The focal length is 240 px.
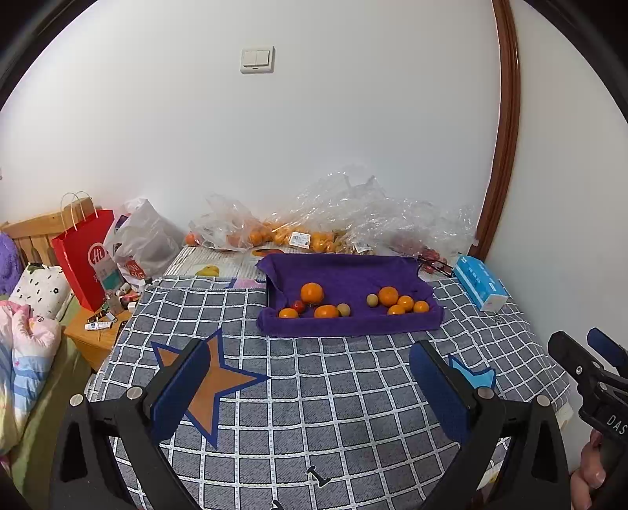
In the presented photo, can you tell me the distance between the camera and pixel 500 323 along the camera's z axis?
16.70 inches

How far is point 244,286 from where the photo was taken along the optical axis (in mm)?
481

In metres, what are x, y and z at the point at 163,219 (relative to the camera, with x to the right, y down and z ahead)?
(-0.474, -0.174, 0.667)

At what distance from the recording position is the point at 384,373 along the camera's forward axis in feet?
1.103

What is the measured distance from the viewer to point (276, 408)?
27.6 cm

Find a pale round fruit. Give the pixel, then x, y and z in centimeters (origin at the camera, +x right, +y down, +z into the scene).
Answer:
(344, 309), at (6.0, 6.4, 42.2)

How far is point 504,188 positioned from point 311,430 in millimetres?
872

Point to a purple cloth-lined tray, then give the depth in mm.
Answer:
(345, 275), 546 mm

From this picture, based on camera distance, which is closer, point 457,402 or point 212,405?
point 457,402

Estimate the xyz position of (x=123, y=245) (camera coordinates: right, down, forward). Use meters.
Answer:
(-0.516, -0.075, 0.521)

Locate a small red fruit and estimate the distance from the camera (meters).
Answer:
[298, 306], 0.424 meters

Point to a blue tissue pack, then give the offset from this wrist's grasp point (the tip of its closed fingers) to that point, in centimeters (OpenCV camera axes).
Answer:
(481,286), offset (40.4, -0.2, 33.3)

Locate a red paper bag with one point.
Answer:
(84, 255)

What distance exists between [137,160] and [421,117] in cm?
86.6

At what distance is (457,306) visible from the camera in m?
0.477

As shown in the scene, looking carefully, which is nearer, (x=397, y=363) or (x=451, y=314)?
(x=397, y=363)

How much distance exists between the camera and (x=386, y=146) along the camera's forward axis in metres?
0.586

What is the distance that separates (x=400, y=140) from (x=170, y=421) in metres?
0.735

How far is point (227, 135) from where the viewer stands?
555 millimetres

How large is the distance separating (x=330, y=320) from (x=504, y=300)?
0.448 meters

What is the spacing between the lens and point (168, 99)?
18.44 inches

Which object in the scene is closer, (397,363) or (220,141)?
(397,363)
